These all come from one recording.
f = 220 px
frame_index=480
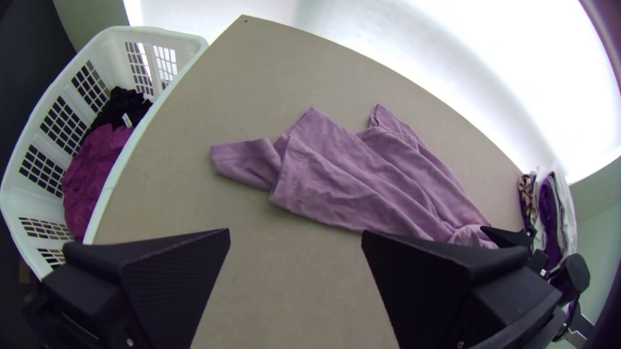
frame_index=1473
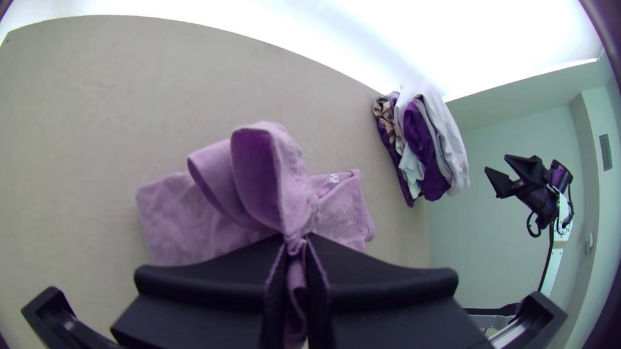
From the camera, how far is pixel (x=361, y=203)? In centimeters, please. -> 40.6 cm
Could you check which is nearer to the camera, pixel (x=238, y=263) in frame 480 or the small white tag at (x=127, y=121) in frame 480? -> pixel (x=238, y=263) in frame 480
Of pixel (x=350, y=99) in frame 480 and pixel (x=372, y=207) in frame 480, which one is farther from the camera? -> pixel (x=350, y=99) in frame 480
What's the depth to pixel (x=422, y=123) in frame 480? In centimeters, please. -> 38.3 cm
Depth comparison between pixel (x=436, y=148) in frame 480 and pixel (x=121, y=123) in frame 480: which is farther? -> pixel (x=121, y=123) in frame 480
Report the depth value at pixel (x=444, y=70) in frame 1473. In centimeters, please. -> 62.8 cm
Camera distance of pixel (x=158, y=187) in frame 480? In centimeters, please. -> 25.0 cm
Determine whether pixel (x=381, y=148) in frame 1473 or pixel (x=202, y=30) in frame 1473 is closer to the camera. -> pixel (x=202, y=30) in frame 1473
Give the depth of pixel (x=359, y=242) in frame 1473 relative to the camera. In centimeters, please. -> 38.7 cm
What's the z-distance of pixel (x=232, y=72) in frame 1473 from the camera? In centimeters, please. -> 31.9 cm
